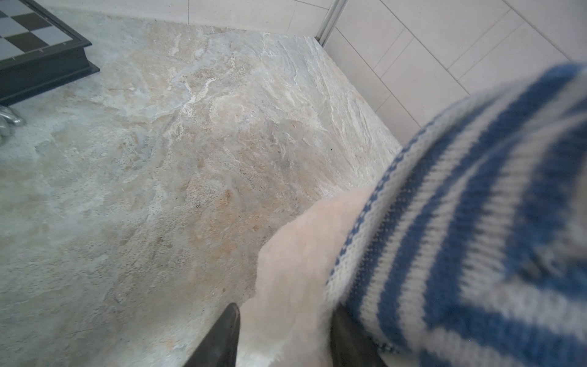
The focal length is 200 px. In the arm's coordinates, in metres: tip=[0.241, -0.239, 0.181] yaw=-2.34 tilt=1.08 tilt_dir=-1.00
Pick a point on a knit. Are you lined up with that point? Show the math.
Knit: at (441, 235)
Spot straight below the gripper: (221, 329)
Offset right in the image ≈ 0.024 m
Offset up in the image ≈ 0.014 m
Image right, in the arm's axes = (cos(yaw), sin(yaw)) = (cos(-2.34), sin(-2.34)) = (-0.696, -0.718)
Image up, in the arm's axes = (-sin(yaw), cos(yaw)) = (0.718, -0.696)
Move = offset right · image right + offset up · image up = 0.024 · (-0.696, -0.718) + 0.014 · (0.718, -0.696) = (-0.007, -0.027) m
Goal = tip + move = (0.241, -0.239) + (-0.007, -0.027) = (0.234, -0.266) m
Length of the move = √((-0.007)² + (-0.027)²) = 0.028 m
Lined up (within 0.02 m)? 0.028 ≥ 0.02, so no
